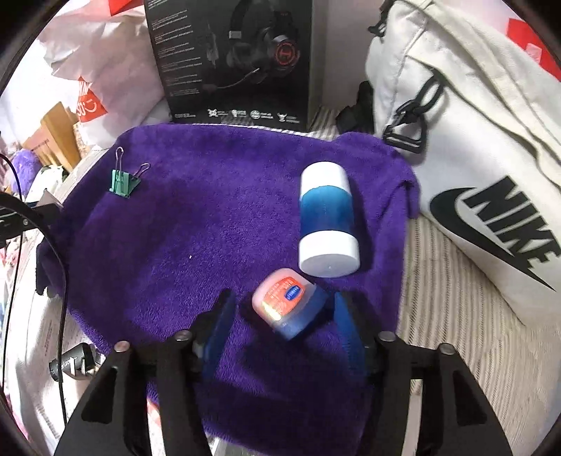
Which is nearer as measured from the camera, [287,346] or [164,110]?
[287,346]

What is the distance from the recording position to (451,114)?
90 millimetres

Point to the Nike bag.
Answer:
(473, 158)

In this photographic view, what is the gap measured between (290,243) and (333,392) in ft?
0.341

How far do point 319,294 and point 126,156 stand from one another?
0.923 ft

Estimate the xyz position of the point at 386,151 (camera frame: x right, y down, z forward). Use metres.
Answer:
(0.080, -0.068, 0.146)

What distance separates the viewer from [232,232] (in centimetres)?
15.8

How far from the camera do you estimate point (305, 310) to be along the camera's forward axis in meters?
0.109

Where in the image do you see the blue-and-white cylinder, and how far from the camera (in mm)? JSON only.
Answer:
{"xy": [328, 220], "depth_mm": 123}

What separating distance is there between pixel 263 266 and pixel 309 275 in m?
0.032

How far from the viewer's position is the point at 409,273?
14.4 cm

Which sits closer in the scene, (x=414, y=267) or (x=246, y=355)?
(x=246, y=355)

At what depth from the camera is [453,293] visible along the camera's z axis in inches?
5.19

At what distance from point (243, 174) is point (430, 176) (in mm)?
159

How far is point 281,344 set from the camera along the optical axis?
11.7cm

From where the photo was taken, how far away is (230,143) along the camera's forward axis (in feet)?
0.616

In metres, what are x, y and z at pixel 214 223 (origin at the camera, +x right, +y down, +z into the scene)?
(-0.056, -0.012, 0.164)

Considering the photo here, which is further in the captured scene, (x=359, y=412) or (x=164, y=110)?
(x=164, y=110)

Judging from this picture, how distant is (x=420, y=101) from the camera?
0.323 ft
